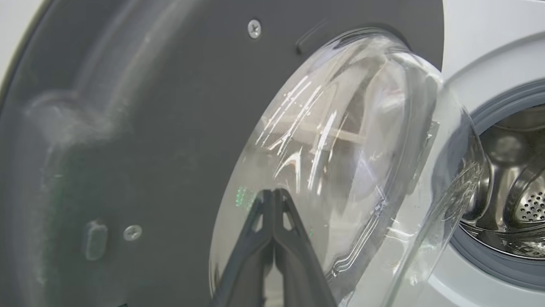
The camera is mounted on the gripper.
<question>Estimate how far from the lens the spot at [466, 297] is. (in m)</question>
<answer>0.442m</answer>
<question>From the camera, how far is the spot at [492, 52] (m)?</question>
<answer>0.330m</answer>
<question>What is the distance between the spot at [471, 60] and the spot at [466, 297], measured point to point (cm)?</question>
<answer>39.9cm</answer>
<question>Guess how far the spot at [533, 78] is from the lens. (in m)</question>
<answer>0.320m</answer>
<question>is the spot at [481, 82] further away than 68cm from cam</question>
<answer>no</answer>
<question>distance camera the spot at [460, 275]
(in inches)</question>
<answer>17.3in</answer>
